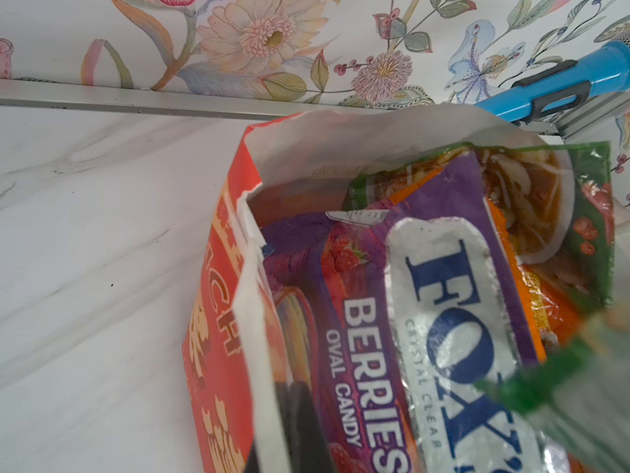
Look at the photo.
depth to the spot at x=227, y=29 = 14.2 inches
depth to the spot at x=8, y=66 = 12.8 inches
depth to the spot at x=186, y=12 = 13.0 inches
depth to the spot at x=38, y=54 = 12.7 inches
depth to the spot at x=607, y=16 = 20.1 inches
